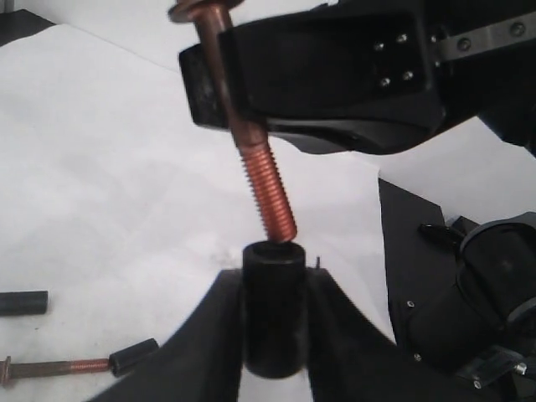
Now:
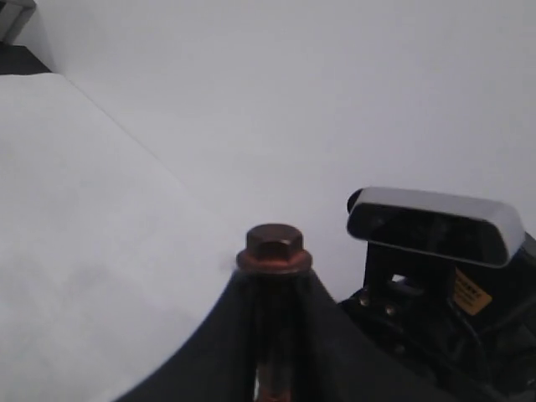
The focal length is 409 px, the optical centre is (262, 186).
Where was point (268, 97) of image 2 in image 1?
out of view
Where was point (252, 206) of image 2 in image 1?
hidden
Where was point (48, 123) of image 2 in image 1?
[67, 74]
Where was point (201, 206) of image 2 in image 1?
hidden
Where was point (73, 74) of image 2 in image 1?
[74, 19]
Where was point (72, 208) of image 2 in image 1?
[110, 145]
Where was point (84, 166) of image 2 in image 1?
[112, 104]
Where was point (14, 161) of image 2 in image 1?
[44, 118]
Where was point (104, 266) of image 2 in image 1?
[154, 189]
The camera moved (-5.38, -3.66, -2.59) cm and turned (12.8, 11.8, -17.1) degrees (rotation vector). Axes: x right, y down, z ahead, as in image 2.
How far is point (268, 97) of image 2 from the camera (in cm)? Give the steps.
Same point in image 1: out of view, so can't triangulate
Depth ≈ 60.8 cm
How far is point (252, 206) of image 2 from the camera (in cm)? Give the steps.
Same point in image 1: hidden, so can't triangulate
Depth ≈ 68.5 cm
